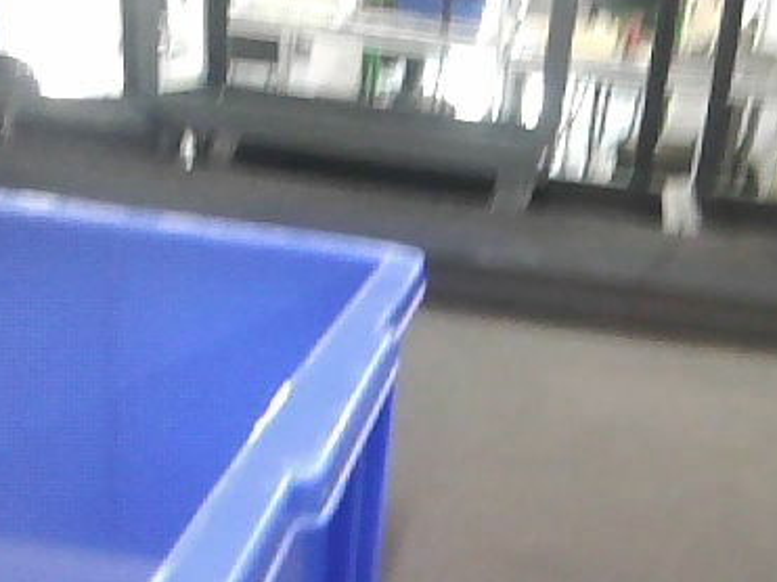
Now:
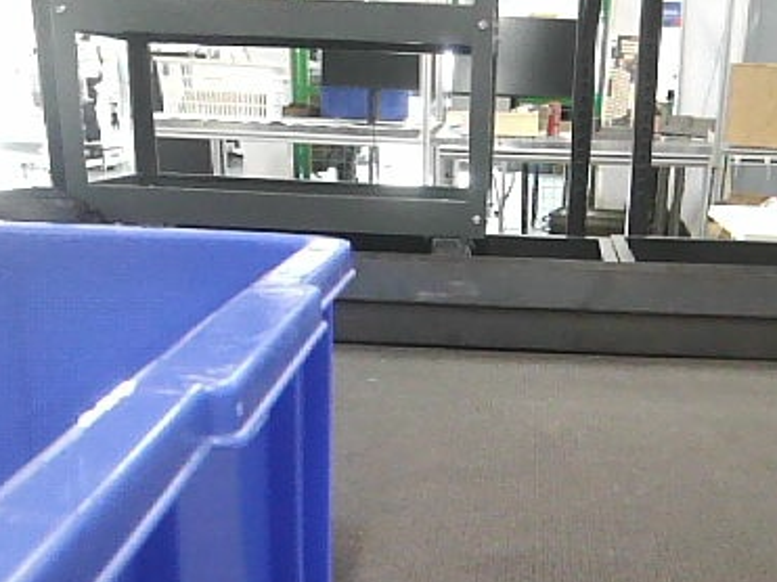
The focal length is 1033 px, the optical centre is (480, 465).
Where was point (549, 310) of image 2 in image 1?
[604, 283]
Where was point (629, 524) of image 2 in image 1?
[658, 527]
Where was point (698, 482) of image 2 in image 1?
[730, 487]
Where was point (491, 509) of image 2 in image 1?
[529, 498]
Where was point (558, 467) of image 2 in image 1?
[596, 458]
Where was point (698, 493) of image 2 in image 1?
[728, 498]
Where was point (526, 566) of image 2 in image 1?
[557, 563]
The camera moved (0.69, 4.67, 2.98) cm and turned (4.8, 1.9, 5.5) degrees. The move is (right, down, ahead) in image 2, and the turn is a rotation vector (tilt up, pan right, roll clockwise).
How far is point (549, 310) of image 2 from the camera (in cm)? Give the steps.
Match in image 1: (604, 283)
Lens distortion: small
With the camera's turn undone = (604, 283) rotated by (-4.8, -1.9, -5.5) degrees = (555, 362)
Disparity in y = 362 - 310 = 52 px
Pixels from centre = 362 - 465 = -103 px
Depth = (focal length * move down - pixels from centre * move ahead) / disparity = (1033 * 4.67 - (-103) * 2.98) / 52 = (4824.11 - (-306.94)) / 52 = 5131.05 / 52 = 98.7 cm
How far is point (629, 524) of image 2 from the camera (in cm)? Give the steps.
Match in image 1: (658, 527)
Lens distortion: small
With the camera's turn undone = (658, 527) rotated by (-4.8, -1.9, -5.5) degrees = (633, 598)
Disparity in y = 598 - 524 = 74 px
Pixels from centre = 598 - 465 = 133 px
Depth = (focal length * move down - pixels from centre * move ahead) / disparity = (1033 * 4.67 - 133 * 2.98) / 74 = (4824.11 - 396.34) / 74 = 4427.77 / 74 = 59.8 cm
